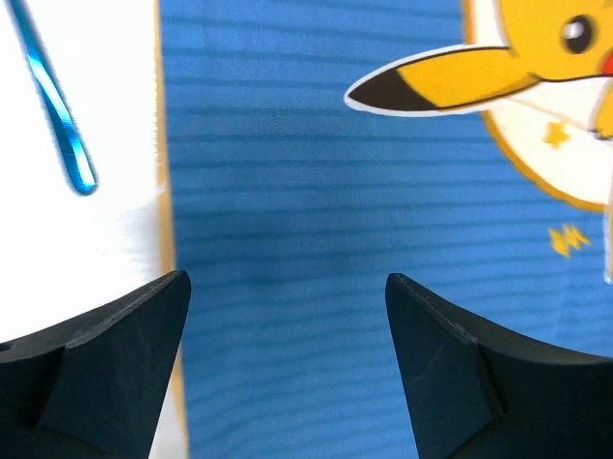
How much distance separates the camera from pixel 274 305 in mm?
198

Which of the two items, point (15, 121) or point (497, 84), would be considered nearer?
point (15, 121)

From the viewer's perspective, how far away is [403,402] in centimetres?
23.0

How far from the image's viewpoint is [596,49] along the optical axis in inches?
8.16

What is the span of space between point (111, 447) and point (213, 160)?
120 millimetres

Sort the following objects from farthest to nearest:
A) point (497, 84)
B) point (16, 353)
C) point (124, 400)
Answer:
1. point (497, 84)
2. point (124, 400)
3. point (16, 353)

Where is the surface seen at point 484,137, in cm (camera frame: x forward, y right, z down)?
(20.4, 9.5, -5.0)

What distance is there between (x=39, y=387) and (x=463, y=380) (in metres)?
0.082

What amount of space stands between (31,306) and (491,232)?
0.786ft

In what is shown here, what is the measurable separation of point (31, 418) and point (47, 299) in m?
0.130

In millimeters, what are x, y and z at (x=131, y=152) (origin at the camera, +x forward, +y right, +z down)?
(166, -77, -34)

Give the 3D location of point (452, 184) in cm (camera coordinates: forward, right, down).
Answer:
(20.5, 7.9, -2.4)

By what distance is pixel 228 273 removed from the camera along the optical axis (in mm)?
188

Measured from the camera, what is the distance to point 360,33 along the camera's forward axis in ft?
0.582

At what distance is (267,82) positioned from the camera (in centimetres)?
17.3

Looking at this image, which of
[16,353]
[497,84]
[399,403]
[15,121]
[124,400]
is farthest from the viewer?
[399,403]

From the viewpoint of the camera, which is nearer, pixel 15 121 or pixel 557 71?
pixel 15 121

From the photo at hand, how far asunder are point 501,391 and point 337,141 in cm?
14.2

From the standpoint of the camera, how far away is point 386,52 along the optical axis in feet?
0.598

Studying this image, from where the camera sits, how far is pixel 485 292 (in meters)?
0.227

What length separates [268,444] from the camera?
0.215 m

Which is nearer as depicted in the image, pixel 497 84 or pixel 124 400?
pixel 124 400

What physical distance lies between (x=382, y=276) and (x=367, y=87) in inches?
3.89
